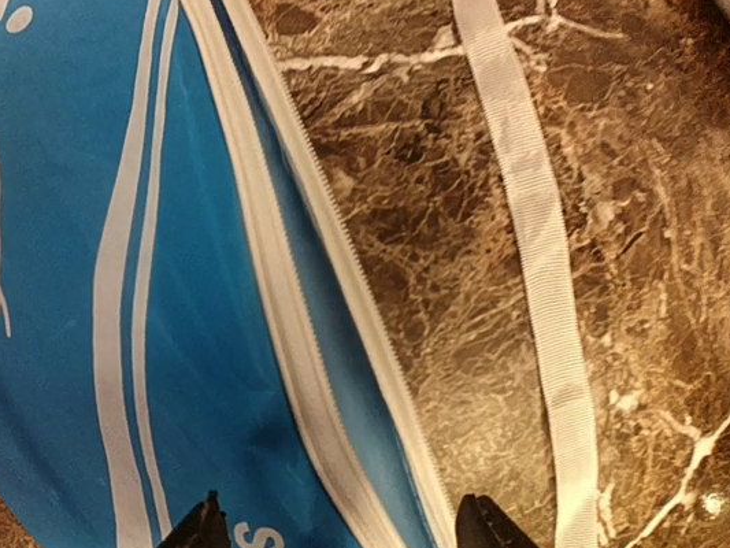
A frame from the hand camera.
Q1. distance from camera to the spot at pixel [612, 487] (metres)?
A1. 0.172 m.

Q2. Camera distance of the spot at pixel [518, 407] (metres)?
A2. 0.165 m.

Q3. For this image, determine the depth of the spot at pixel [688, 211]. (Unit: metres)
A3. 0.188 m.

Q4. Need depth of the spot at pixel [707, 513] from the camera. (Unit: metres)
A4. 0.183 m.

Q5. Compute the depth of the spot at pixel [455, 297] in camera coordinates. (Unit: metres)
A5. 0.163 m.

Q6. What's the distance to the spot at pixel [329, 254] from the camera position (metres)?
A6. 0.155 m.

